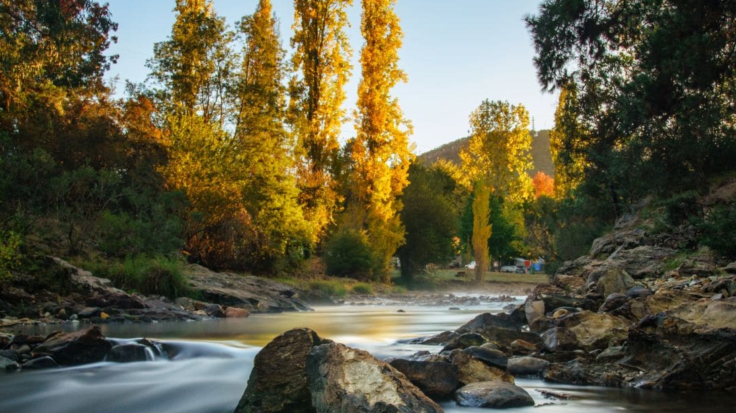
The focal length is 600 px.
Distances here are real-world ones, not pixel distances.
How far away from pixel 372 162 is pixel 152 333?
2185 centimetres

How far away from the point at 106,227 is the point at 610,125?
14967 millimetres

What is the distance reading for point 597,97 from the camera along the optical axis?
70.7 feet

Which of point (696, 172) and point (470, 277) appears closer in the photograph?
point (696, 172)

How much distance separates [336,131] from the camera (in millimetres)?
30378

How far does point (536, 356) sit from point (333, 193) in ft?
76.5

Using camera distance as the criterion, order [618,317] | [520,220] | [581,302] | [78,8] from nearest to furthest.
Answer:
[618,317] < [581,302] < [78,8] < [520,220]

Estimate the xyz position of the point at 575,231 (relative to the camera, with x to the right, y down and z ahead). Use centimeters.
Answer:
(874, 105, 2539)

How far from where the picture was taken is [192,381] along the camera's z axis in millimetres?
6859

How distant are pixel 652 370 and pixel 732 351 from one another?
2.71 ft

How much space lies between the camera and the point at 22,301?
12.3 meters

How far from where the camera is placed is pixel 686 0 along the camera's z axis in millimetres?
8867

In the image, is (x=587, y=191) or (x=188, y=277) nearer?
(x=188, y=277)

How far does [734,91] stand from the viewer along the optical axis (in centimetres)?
1688

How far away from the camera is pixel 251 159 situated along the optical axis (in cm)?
2394

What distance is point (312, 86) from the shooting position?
99.9 ft

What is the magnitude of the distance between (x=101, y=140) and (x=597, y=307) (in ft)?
58.0

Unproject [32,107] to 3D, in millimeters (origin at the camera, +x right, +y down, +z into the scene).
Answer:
(-11372, -3367, 20448)

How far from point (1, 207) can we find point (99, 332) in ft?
23.3

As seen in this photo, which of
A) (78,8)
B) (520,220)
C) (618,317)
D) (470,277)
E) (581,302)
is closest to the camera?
(618,317)

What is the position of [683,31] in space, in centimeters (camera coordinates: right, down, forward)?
(474, -262, 917)

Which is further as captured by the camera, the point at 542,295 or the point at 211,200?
the point at 211,200

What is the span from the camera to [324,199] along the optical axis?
96.0 ft
